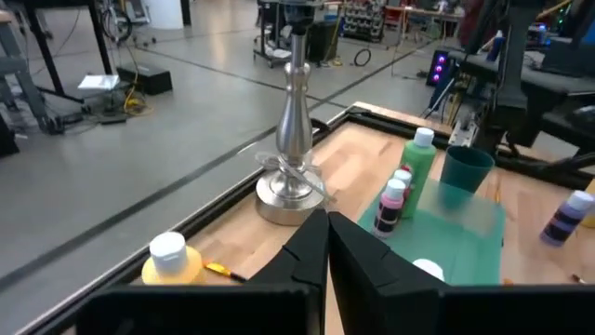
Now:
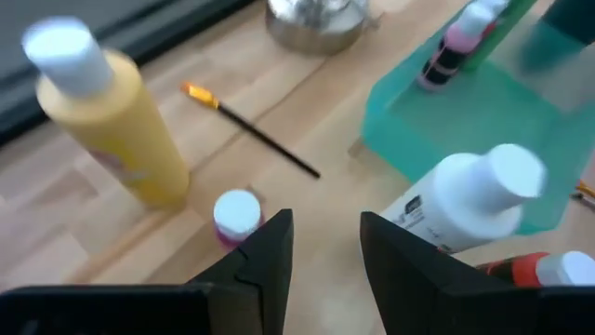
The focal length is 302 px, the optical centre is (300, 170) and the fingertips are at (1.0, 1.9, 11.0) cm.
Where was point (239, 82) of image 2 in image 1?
[243, 254]
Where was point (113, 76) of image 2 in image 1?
[187, 260]
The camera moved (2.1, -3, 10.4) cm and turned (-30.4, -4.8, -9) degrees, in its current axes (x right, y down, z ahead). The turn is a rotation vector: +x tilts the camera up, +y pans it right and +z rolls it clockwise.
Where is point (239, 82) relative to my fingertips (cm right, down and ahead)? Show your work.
Same point in image 1: (243, 254)
Lens distortion: small
Corrected for the turn = (243, 254) rotated by (30.4, 4.8, 9) degrees = (270, 82)
Parallax in x = 270 − 239 = 31 px
Pixels from centre = 270 − 300 = -30 px
Depth = (focal length × move right − pixels from centre × move ahead) / parallax = (302 × 2.1 − (-30) × 10.4) / 31 = (634.2 − (-312)) / 31 = 946.2 / 31 = 30.5 cm
Right of the camera = (x − centre x) × depth / focal length = (239 − 300) × 30.5 / 302 = -6.2 cm
Down from the camera = (y − centre y) × depth / focal length = (82 − 170) × 30.5 / 302 = -8.9 cm
From the fingertips = (right, down, depth) − fingertips = (-6.2, -8.9, 30.5) − (1.0, 1.9, 11.0) = (-7.2, -10.8, 19.5) cm
Is that point where the fingertips would close? no
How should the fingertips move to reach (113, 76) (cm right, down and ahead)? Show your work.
Same point in image 1: (187, 260)
Lens distortion: small
Corrected for the turn = (187, 260) rotated by (30.4, 4.8, 9) degrees = (216, 80)
Parallax in x = 216 − 113 = 103 px
Pixels from centre = 216 − 300 = -84 px
Depth = (focal length × move right − pixels from centre × move ahead) / parallax = (302 × 2.1 − (-84) × 10.4) / 103 = (634.2 − (-873.6)) / 103 = 1507.8 / 103 = 14.6 cm
Right of the camera = (x − centre x) × depth / focal length = (113 − 300) × 14.6 / 302 = -9.0 cm
Down from the camera = (y − centre y) × depth / focal length = (76 − 170) × 14.6 / 302 = -4.5 cm
From the fingertips = (right, down, depth) − fingertips = (-9.0, -4.5, 14.6) − (1.0, 1.9, 11.0) = (-10.0, -6.4, 3.6) cm
Is that point where the fingertips would close? no
